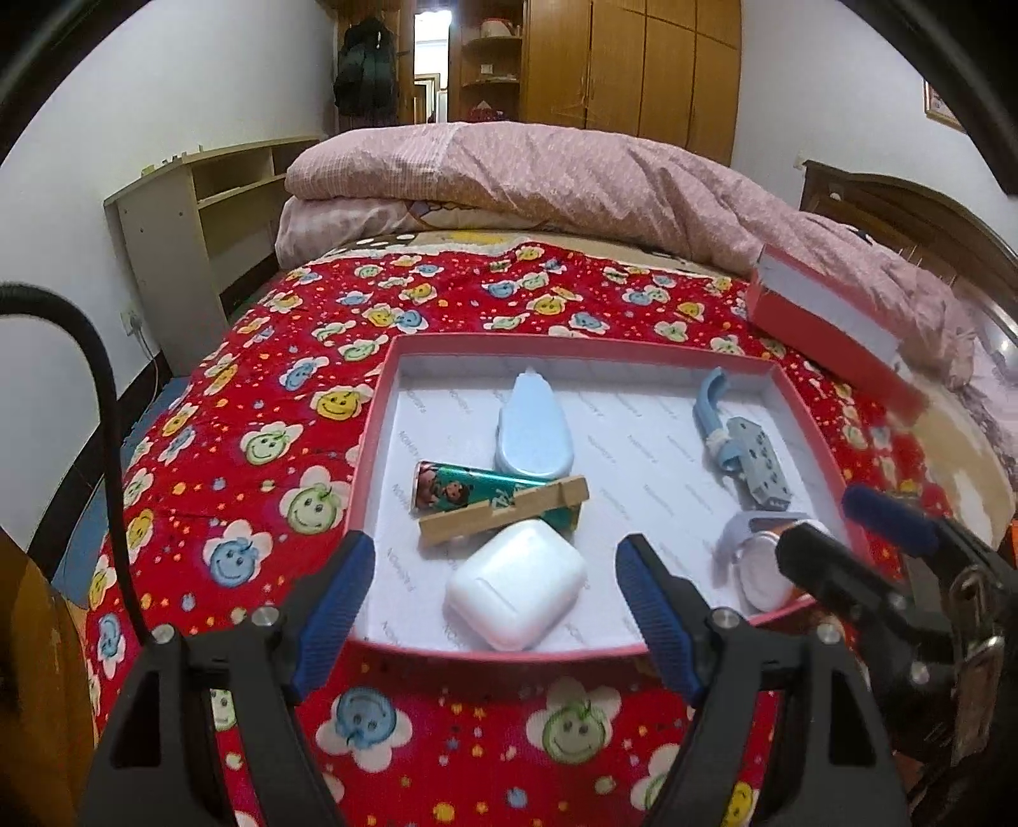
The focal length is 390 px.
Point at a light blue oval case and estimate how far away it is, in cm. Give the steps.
Location: (533, 427)
Opposite edges: (498, 423), (569, 428)
Apparent size = √((569 − 498)² + (428 − 423)²) = 71 px
True size ≈ 3.9 cm
Depth = focal length × true size ÷ apparent size = 390 × 3.9 ÷ 71 = 21.4 cm
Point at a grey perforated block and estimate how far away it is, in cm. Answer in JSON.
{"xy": [761, 462], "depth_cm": 20.1}
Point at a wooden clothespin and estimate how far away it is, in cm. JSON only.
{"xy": [503, 513], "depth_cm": 16.7}
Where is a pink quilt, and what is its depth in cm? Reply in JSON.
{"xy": [573, 172], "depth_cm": 57.7}
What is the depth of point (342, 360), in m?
0.27
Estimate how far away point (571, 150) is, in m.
0.59
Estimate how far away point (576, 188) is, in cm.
57.2
